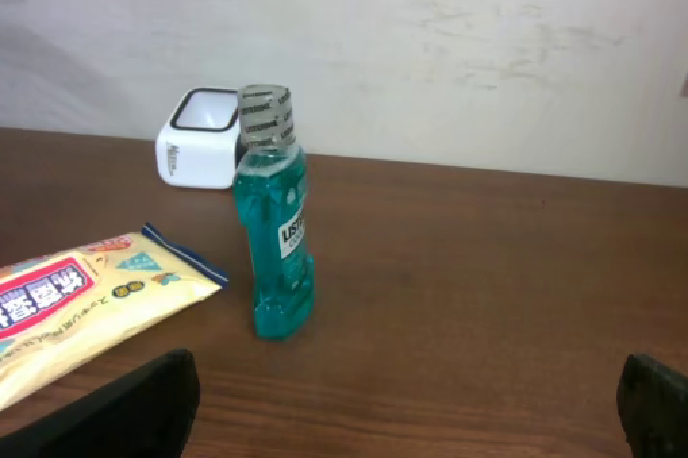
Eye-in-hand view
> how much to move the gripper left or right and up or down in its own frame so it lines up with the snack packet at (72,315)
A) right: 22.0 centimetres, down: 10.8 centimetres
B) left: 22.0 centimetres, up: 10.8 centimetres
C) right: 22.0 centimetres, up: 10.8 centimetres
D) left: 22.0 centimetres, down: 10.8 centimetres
D
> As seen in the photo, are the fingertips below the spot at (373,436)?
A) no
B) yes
A
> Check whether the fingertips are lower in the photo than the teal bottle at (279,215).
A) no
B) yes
B
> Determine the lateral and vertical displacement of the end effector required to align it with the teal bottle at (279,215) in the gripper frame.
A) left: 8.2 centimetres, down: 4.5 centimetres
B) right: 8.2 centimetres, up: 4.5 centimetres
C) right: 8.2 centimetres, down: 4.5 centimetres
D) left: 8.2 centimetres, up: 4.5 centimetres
A
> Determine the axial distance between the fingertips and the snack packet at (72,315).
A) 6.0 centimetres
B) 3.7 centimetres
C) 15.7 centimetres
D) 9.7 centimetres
C
